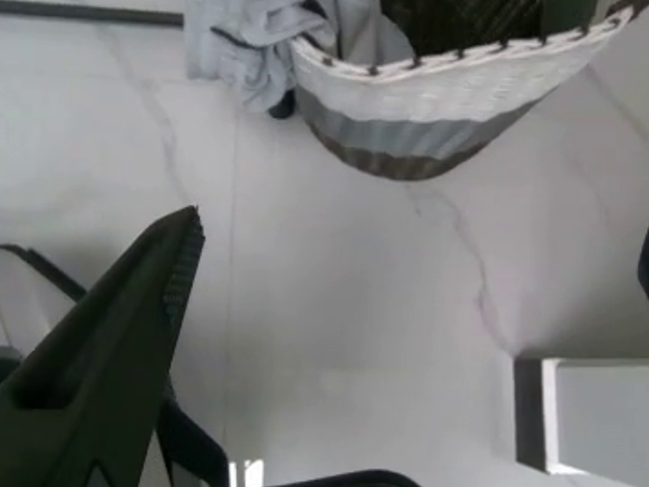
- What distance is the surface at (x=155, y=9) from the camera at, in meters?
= 0.899
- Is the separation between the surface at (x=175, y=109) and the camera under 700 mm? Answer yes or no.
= No.
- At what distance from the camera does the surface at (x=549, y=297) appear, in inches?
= 34.6
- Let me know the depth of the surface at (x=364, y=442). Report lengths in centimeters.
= 81.3
